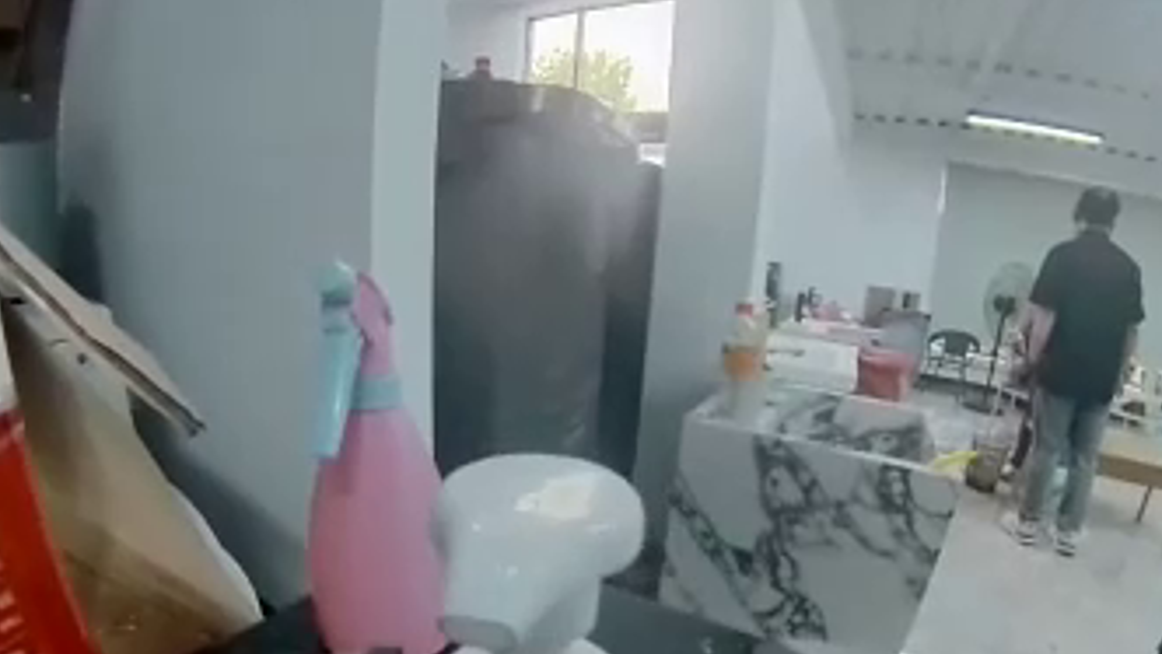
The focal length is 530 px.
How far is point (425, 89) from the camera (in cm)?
53.8
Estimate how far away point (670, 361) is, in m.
1.333
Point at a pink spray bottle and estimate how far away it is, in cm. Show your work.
Position in the image: (369, 512)
Endpoints: (317, 465), (433, 461)
Apparent size = √((433 - 317)² + (465 - 461)²) = 116 px
True size ≈ 5.7 cm
Depth = focal length × true size / apparent size = 530 × 5.7 / 116 = 26.0 cm
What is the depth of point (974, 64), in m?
3.358
